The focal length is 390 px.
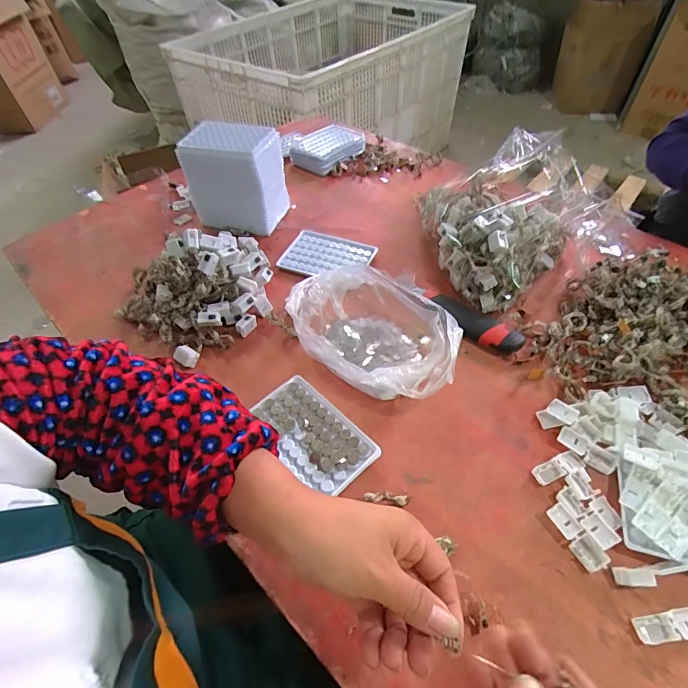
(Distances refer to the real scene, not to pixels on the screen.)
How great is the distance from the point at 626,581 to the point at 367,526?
0.788ft

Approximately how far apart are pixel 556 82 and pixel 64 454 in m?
2.671

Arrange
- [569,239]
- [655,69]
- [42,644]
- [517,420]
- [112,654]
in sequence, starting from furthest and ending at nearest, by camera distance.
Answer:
[655,69]
[569,239]
[517,420]
[112,654]
[42,644]

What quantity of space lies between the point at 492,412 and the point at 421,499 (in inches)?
5.10

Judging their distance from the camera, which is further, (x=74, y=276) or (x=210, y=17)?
(x=210, y=17)

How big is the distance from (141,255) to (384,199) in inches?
16.60

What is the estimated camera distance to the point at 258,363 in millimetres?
480

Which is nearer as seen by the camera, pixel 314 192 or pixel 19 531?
pixel 19 531

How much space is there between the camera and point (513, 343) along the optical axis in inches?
18.45

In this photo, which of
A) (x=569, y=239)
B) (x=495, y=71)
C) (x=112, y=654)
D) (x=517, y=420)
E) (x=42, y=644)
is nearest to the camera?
(x=42, y=644)

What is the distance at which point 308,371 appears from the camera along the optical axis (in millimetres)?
470

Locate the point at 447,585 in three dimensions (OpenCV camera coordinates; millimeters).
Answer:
(68, 157, 256)

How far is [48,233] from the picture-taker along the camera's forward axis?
0.655 m

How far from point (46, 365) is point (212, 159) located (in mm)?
399

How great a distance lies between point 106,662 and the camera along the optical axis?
23.6 centimetres

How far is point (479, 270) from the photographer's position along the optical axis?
505mm

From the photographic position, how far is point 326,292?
1.602ft

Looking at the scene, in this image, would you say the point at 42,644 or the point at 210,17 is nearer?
the point at 42,644

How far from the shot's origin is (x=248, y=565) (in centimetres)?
34.0

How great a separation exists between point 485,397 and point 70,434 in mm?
388

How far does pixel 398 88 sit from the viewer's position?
1.478m

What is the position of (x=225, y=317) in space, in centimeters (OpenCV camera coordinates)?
(-15.2, -3.4, 50.5)

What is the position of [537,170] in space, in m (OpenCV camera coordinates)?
(0.288, -0.259, 0.585)
